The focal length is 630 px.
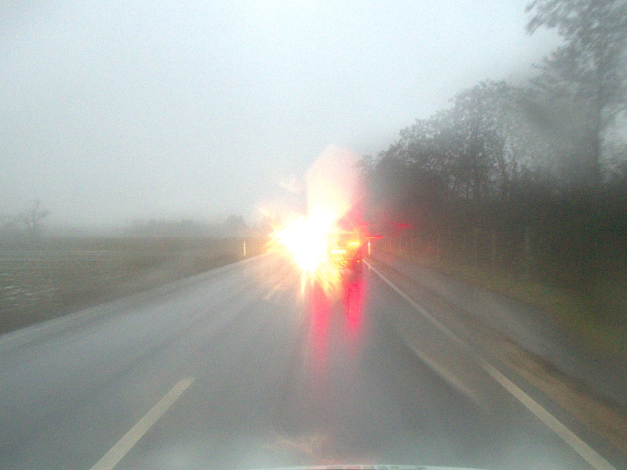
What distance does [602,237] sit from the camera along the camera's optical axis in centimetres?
1818

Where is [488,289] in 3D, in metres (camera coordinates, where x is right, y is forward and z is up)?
(5.59, 20.04, -1.66)

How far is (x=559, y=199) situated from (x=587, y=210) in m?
1.60

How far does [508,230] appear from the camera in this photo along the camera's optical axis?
96.0 feet

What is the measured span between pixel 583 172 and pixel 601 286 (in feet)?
28.4

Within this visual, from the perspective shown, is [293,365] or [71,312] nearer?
[293,365]

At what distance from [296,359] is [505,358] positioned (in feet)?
9.11

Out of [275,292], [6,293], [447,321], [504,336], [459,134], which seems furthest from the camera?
[459,134]

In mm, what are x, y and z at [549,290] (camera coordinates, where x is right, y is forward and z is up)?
(7318, 19275, -1625)

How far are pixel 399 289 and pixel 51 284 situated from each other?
22.2 metres

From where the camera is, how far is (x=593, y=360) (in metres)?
8.76

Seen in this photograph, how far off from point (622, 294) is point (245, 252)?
30493 mm

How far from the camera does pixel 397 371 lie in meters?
7.23

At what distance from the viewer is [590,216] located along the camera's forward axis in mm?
19571

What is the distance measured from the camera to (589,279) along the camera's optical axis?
17.8 m

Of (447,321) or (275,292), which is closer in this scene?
(447,321)

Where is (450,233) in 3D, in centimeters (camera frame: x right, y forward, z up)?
(870, 3979, 8)

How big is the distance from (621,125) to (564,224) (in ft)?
11.9

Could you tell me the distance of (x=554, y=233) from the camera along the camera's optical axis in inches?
870

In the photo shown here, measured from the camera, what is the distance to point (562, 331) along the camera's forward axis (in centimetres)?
1116

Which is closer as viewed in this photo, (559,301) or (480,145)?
(559,301)

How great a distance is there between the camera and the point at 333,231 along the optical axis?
21861 millimetres

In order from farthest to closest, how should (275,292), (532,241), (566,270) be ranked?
(532,241), (566,270), (275,292)
